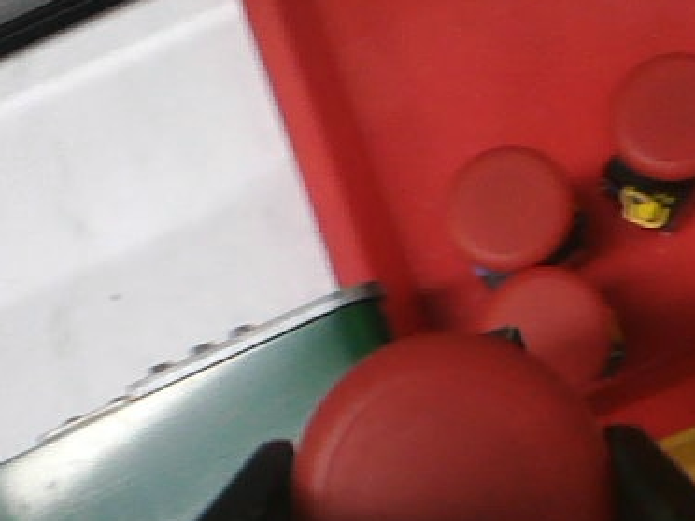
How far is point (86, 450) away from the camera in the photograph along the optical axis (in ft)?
0.95

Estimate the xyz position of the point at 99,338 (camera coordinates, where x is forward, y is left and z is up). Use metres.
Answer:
(0.375, 0.096, -0.031)

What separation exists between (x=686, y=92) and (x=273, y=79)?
15.4cm

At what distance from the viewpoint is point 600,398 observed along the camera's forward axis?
304mm

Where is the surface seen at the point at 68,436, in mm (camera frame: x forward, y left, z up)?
(293, 84, -54)

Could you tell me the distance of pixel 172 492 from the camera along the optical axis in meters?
0.28

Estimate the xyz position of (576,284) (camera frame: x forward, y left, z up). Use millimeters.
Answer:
(253, -64, -7)

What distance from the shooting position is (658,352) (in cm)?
31.5

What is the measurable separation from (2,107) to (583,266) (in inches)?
9.89

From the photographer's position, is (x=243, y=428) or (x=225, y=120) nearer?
(x=243, y=428)

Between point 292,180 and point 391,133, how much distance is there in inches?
1.71

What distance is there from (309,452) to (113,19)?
1.103 feet

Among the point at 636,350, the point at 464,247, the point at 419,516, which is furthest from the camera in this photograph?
the point at 636,350

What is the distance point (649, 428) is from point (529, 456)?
0.669ft

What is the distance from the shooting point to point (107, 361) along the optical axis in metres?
0.37

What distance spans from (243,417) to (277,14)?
0.510 feet

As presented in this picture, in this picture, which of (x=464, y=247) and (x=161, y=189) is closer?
(x=464, y=247)

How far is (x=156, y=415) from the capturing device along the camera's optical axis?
28.7cm

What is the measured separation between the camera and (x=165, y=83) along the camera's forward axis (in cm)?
39.0

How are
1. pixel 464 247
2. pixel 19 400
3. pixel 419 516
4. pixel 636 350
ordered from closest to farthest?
pixel 419 516
pixel 464 247
pixel 636 350
pixel 19 400

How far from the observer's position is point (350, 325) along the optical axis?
27.7 centimetres

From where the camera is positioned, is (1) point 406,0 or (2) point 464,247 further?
(1) point 406,0

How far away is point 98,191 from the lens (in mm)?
387
